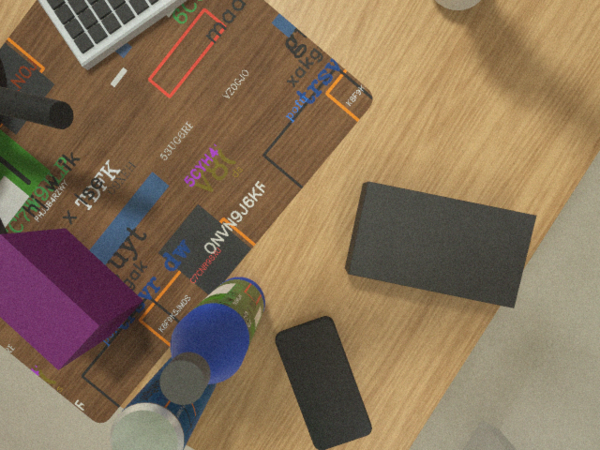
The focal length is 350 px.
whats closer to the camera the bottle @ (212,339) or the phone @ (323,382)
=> Looks like the bottle.
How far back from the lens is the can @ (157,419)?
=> Maybe 302 millimetres.
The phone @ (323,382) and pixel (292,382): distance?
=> 38 millimetres or so.
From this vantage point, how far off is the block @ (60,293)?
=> Around 331 millimetres.
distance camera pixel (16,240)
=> Looks like 339 millimetres.
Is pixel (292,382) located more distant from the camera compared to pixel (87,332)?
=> Yes
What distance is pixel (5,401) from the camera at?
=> Depth: 1360 millimetres.
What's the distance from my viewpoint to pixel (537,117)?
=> It's roughly 399 millimetres from the lens.
